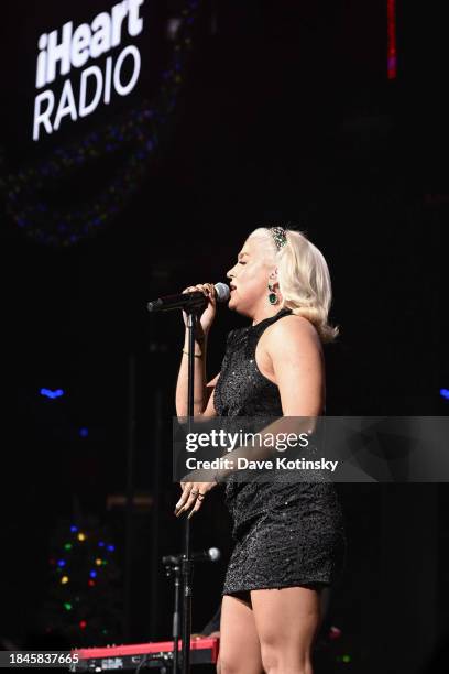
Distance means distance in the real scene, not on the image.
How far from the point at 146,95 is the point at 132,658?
3676 millimetres

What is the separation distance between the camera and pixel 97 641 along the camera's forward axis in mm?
11008

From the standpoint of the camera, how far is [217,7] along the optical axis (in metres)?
10.2

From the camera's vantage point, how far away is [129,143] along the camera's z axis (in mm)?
10258

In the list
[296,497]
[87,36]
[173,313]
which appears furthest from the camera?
[173,313]

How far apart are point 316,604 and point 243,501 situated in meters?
0.34

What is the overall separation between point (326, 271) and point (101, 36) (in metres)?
4.57

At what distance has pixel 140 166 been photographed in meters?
10.5

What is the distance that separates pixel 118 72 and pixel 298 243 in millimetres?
4597

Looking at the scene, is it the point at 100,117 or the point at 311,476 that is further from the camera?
the point at 100,117

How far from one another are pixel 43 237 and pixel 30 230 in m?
0.14

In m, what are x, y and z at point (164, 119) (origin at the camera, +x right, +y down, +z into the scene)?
(-0.31, -1.14, 10.15)

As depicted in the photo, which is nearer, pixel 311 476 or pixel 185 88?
pixel 311 476

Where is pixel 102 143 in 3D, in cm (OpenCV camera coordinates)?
(-63, -100, 1006)

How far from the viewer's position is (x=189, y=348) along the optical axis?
16.1ft

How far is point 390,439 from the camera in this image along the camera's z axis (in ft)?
34.3

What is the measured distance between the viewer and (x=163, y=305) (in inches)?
191

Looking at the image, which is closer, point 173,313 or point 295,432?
point 295,432

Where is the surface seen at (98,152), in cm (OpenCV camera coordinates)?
(-66, -97, 1013)

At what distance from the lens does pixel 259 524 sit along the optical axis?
448cm

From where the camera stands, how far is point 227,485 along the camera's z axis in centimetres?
466

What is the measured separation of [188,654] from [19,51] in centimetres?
528

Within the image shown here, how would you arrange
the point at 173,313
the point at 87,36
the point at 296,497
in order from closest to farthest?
the point at 296,497 → the point at 87,36 → the point at 173,313
